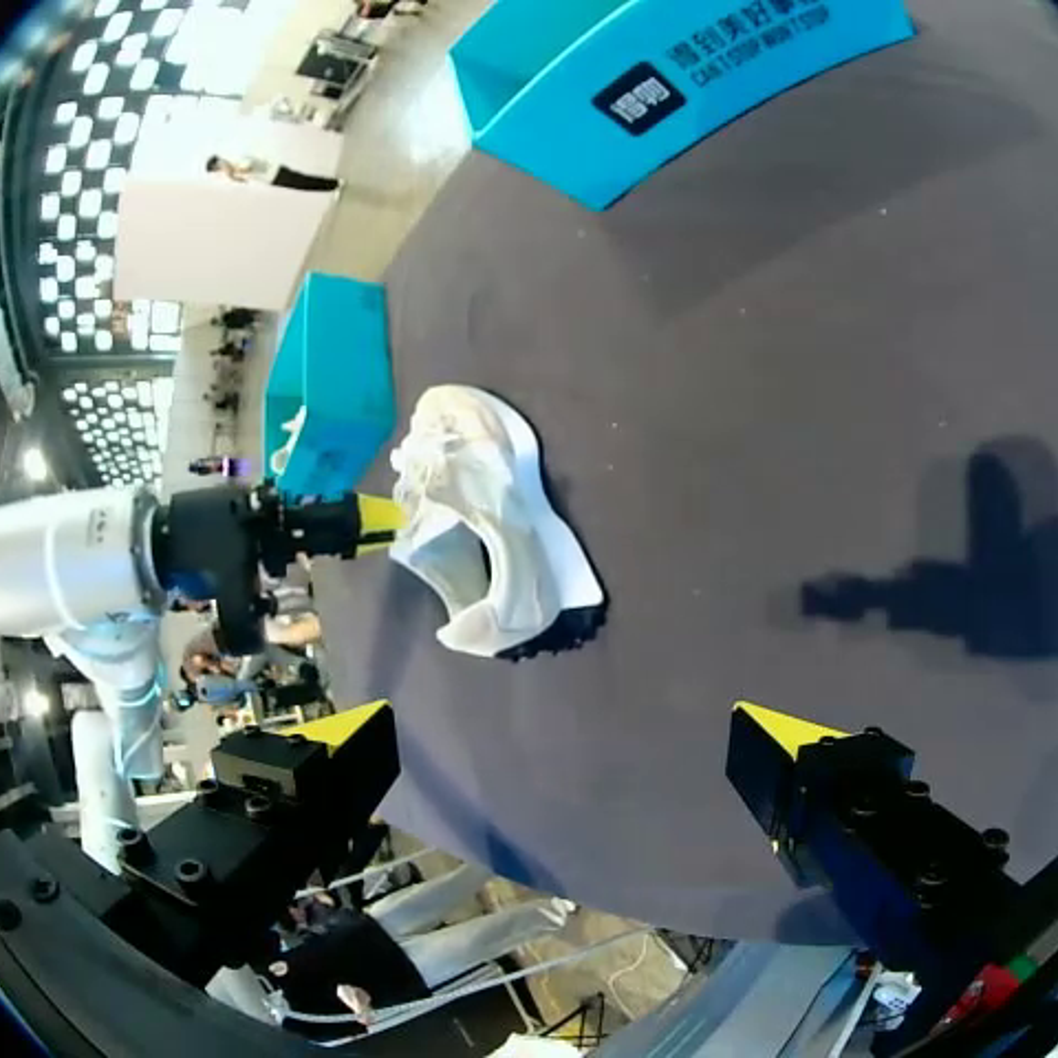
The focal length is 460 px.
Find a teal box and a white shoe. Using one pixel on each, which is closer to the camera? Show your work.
Teal box: pixel (329, 369), depth: about 55.8 cm
White shoe: pixel (472, 494), depth: about 35.4 cm
Depths: 35.4 < 55.8
Answer: white shoe
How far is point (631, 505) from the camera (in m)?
0.342
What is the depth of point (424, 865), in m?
2.719
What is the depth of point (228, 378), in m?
6.059
